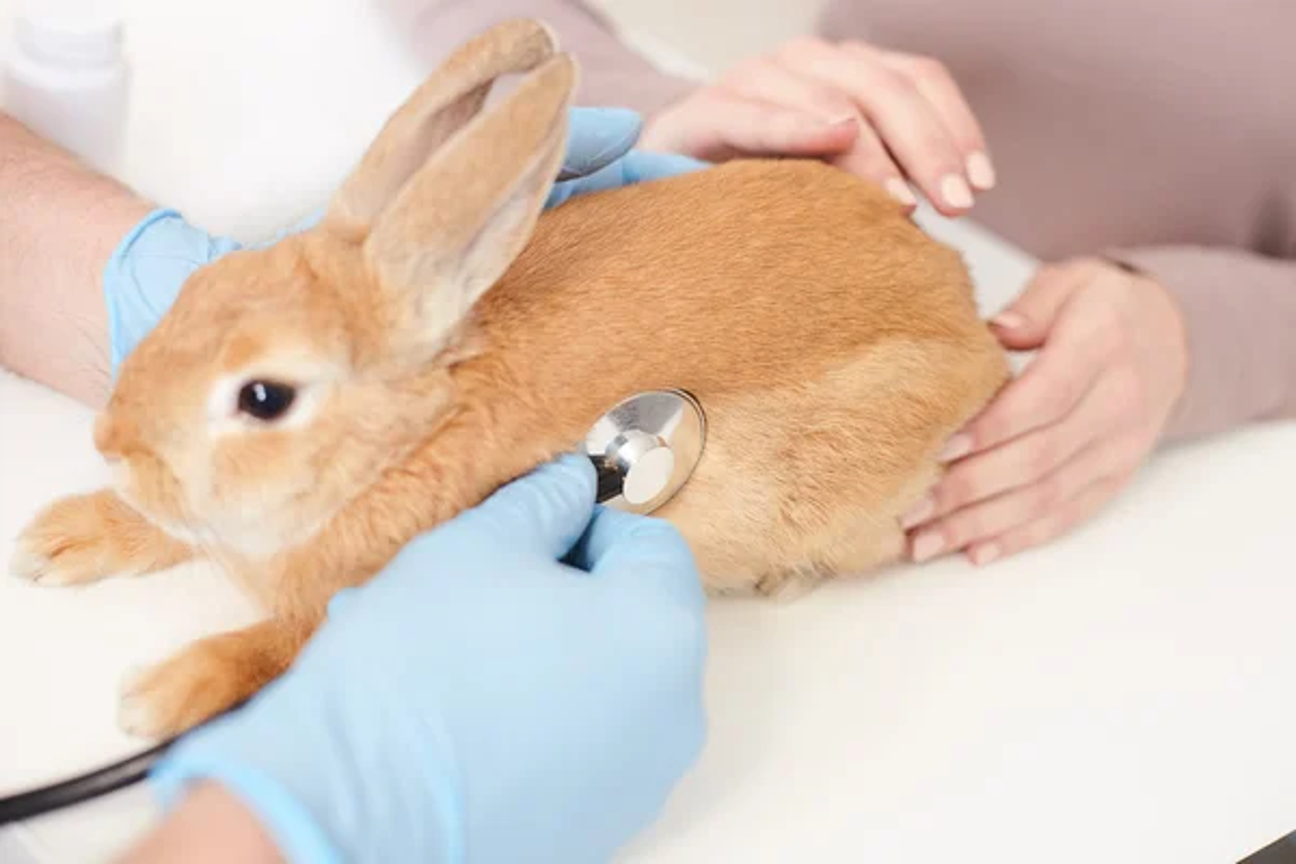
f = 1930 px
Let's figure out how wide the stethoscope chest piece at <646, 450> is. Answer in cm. 4.2 cm
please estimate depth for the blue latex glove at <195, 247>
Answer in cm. 64.5 cm
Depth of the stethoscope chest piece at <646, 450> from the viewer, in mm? 597 mm
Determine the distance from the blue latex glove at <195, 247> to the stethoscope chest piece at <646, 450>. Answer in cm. 17.2 cm
